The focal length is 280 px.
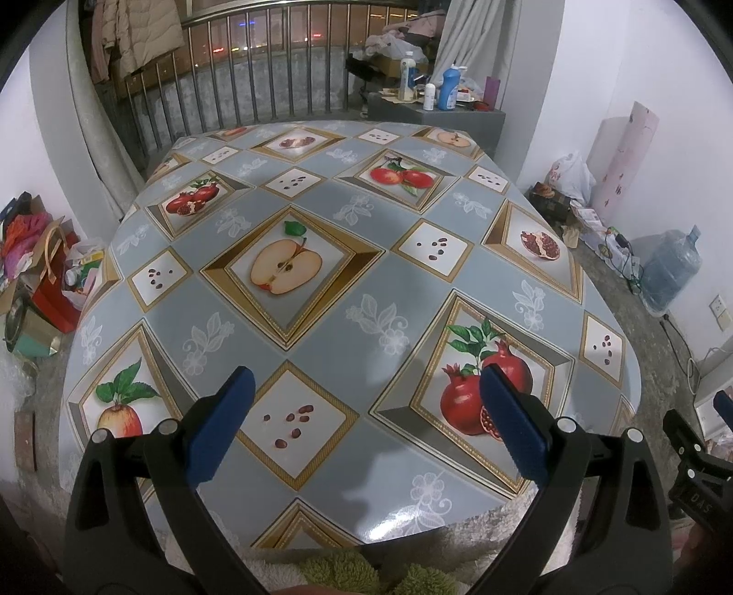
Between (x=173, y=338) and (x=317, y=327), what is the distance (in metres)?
0.130

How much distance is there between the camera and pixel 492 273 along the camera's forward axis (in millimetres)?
262

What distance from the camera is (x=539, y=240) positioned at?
0.302 meters

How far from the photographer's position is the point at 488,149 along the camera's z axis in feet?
3.763

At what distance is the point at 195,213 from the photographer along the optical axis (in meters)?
0.305

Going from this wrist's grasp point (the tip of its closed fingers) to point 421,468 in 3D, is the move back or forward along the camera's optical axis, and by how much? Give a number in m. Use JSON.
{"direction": "forward", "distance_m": 0.022}

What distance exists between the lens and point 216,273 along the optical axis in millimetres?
245

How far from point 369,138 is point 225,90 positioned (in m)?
2.027

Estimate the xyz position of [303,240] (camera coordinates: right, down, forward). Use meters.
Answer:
(-0.066, -0.051, 0.278)

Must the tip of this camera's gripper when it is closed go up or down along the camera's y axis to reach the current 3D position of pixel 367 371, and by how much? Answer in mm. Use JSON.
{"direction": "down", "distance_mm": 23}

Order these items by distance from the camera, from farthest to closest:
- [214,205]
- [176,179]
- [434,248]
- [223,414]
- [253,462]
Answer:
[176,179], [214,205], [434,248], [253,462], [223,414]

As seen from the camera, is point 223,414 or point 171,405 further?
point 171,405

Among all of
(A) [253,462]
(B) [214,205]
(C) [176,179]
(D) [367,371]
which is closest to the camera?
(A) [253,462]

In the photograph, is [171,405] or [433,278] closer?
[171,405]

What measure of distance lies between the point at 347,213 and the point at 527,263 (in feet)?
0.684

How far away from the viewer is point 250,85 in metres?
1.601

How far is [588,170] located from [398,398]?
1646 mm

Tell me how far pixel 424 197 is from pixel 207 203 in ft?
0.942

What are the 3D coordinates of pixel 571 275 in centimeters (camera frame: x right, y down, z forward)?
(23.9, -1.8, 26.8)

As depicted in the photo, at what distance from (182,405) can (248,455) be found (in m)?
0.066

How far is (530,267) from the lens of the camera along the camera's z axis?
0.890ft

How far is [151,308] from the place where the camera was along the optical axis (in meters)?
0.212

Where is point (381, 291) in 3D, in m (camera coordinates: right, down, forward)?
(0.011, 0.000, 0.242)

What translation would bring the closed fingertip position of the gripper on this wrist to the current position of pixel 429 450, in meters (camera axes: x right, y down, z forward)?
(0.040, 0.070, 0.030)

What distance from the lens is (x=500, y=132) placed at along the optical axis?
3.593 ft

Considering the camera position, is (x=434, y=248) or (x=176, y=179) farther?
(x=176, y=179)

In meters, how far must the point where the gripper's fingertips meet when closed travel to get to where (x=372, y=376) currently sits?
0.068
